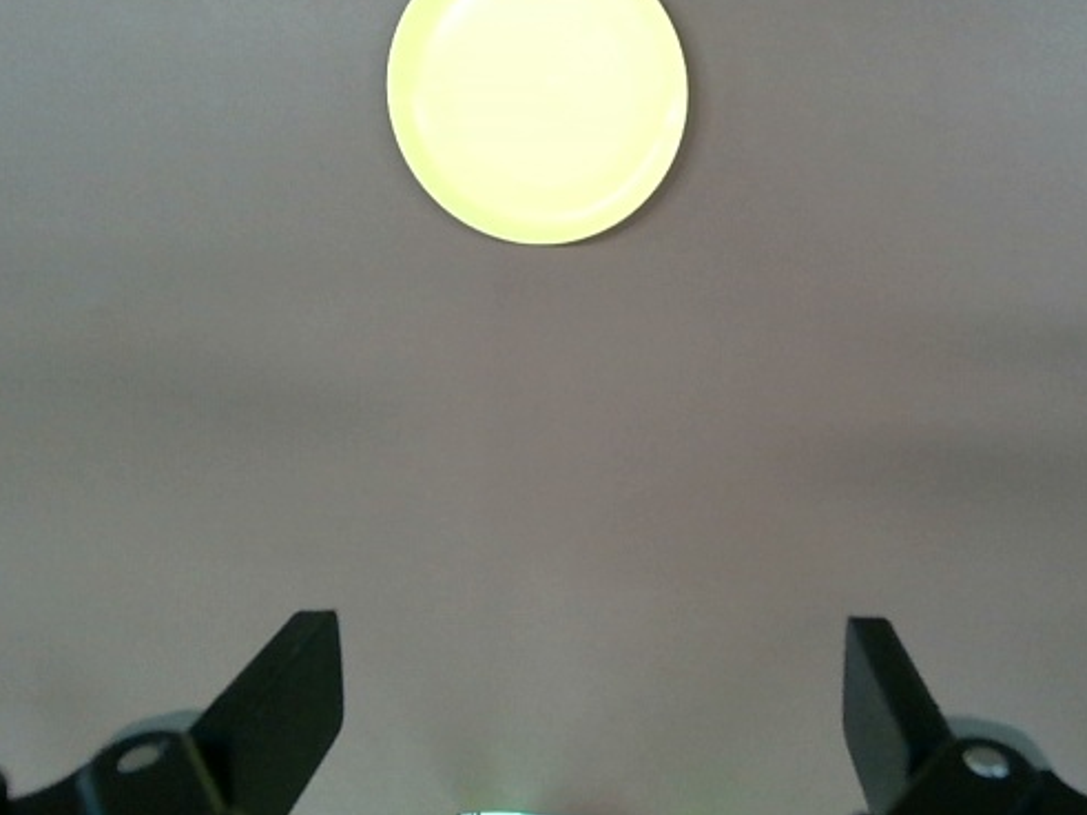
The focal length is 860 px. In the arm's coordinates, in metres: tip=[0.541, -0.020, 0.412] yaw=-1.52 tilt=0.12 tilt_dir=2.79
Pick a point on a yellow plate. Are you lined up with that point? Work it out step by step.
Yellow plate: at (536, 69)
Where the gripper would land: (664, 277)
Gap right in the picture ~ -0.078 m
Gap up in the picture ~ 0.133 m
Picture right, in the arm's axes = (cos(yaw), sin(yaw)) = (cos(-1.52), sin(-1.52)) = (0.051, -0.999)
Picture up, in the arm's axes = (-sin(yaw), cos(yaw)) = (0.999, 0.051)
Move = gap right * picture right + gap up * picture up = -0.078 * (0.051, -0.999) + 0.133 * (0.999, 0.051) = (0.129, 0.085) m
Target = tip + move = (0.541, -0.020) + (0.129, 0.085) = (0.670, 0.065) m
Length of the move = sqrt(0.129**2 + 0.085**2) = 0.154 m
Lined up (within 0.02 m)? 0.154 >= 0.02, so no
